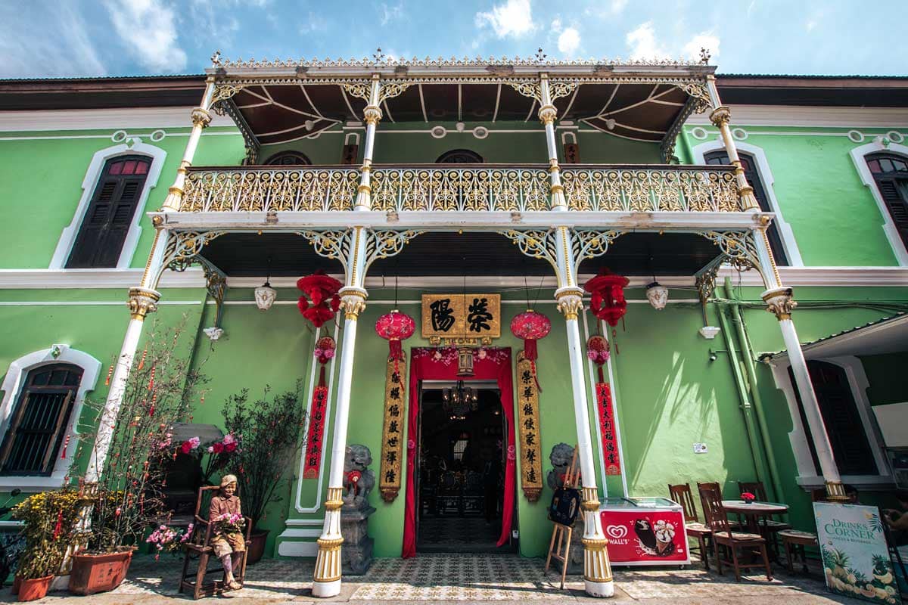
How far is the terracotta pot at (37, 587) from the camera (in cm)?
434.8
